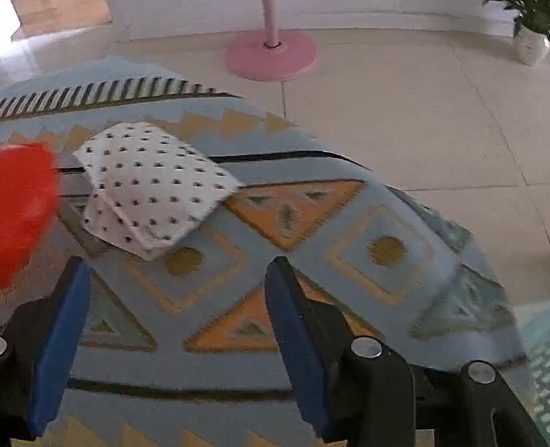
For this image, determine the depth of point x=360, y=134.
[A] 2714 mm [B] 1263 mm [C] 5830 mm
B
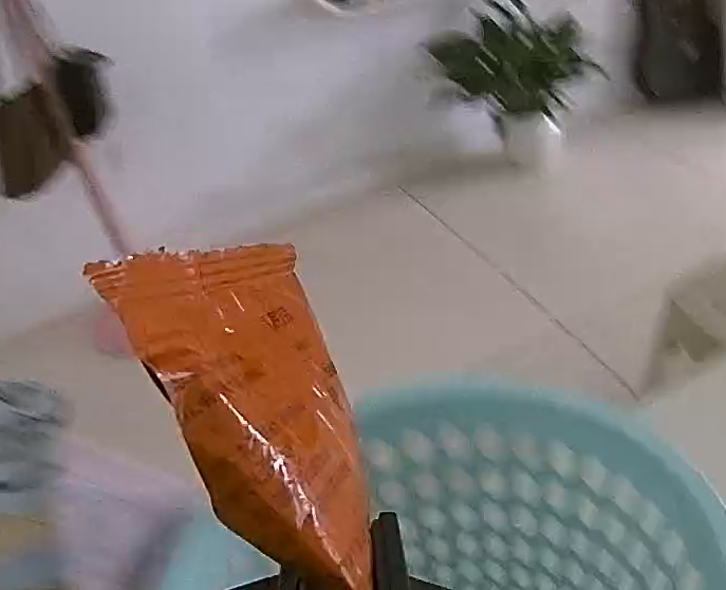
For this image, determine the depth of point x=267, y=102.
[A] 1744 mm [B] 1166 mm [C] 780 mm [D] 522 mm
A
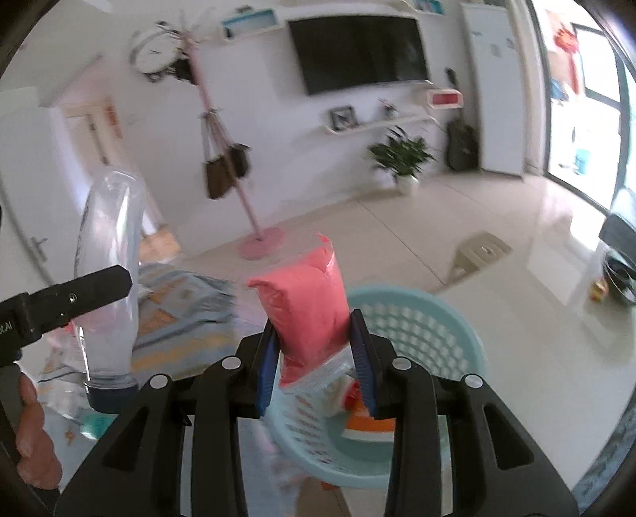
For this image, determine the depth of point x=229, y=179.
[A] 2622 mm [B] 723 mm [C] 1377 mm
C
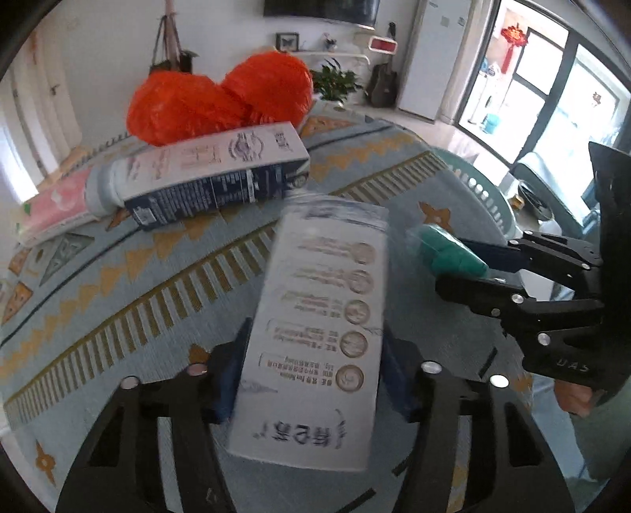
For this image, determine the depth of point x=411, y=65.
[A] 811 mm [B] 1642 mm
B
